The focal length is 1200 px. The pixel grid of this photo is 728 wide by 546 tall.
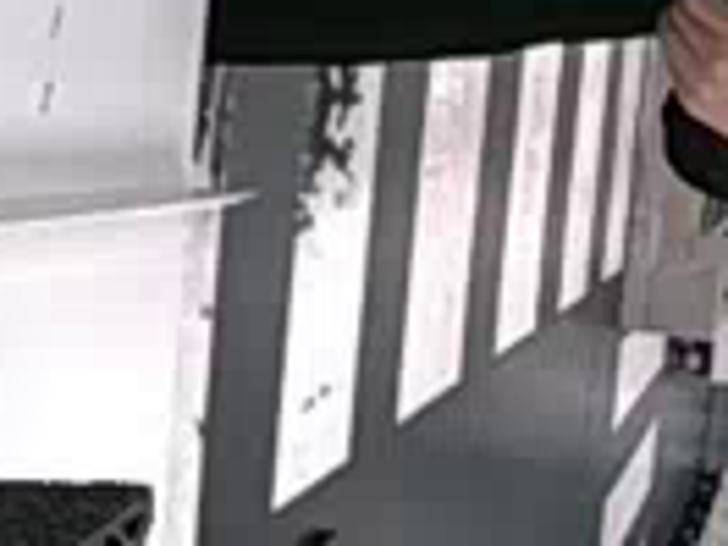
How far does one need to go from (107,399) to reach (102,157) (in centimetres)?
13.8

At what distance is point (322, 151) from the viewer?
9.020 ft

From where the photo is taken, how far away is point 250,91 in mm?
2415

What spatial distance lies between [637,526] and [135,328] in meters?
8.128

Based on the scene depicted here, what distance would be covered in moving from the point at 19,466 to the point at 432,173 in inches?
111.65

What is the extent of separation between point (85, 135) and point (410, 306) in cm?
281.0

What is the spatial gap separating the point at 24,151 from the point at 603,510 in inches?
264.84

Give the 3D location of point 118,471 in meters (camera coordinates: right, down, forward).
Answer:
(-0.133, 0.110, 0.733)

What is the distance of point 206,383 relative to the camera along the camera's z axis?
2445 mm

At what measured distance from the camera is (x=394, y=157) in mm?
3152

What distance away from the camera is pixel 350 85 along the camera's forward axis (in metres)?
2.842

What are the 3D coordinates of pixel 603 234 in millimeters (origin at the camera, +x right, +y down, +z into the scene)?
(1208, -192, 5947)

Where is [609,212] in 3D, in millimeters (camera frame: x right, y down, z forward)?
(1244, -305, 5976)

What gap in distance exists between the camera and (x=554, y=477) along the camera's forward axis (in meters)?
5.555

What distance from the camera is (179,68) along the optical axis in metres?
0.717

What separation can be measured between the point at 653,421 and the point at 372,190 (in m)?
6.078

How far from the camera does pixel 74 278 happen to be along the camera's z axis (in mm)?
667

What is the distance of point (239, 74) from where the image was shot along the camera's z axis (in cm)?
236.3
